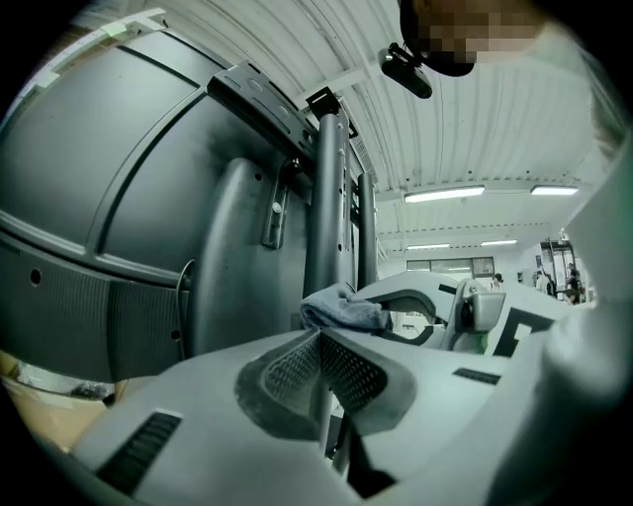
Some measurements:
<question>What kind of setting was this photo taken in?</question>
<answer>An indoor workshop or industrial space</answer>
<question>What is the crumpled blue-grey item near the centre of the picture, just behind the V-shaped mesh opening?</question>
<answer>A piece of cloth</answer>
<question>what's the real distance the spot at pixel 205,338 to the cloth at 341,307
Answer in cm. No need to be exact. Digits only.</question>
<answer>15</answer>
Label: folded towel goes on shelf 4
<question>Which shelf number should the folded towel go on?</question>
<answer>The folded towel should go on shelf 4.</answer>
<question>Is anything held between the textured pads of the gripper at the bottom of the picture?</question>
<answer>No, nothing can be seen held between the gripper's pads.</answer>
